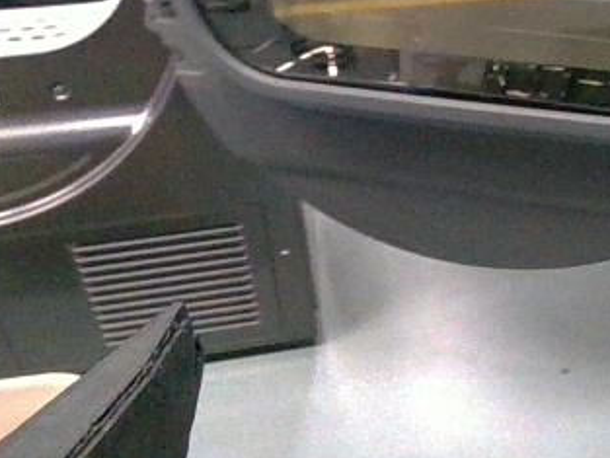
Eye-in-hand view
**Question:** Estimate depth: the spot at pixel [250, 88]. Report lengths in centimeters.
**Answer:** Looks like 49.9 cm.

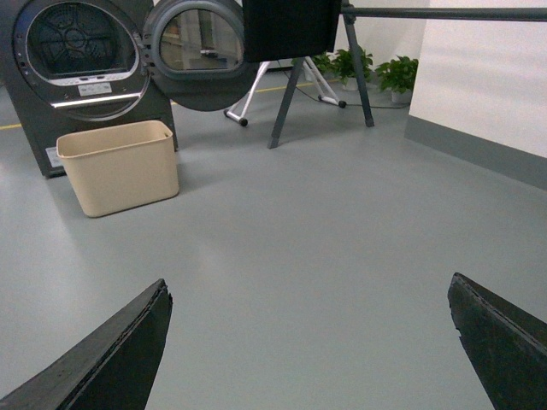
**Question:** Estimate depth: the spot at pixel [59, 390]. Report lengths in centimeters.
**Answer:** Looks like 6.1 cm.

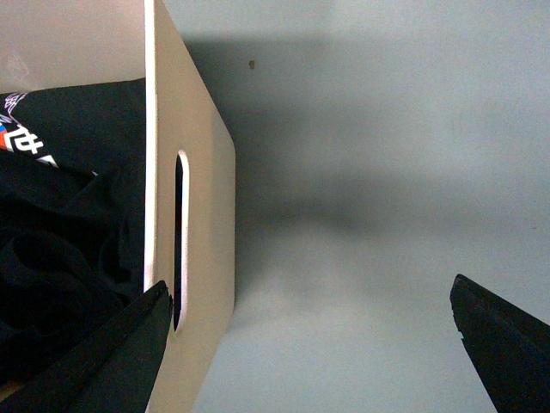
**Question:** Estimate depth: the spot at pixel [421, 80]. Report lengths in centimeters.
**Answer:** Looks like 32.7 cm.

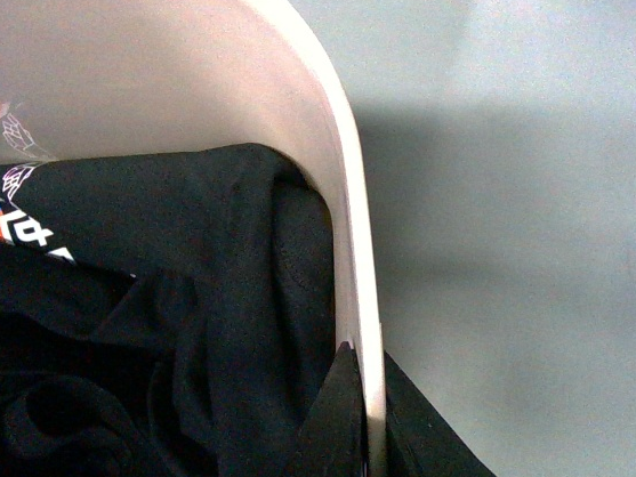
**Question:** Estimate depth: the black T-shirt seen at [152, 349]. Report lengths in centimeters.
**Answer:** Looks like 22.3 cm.

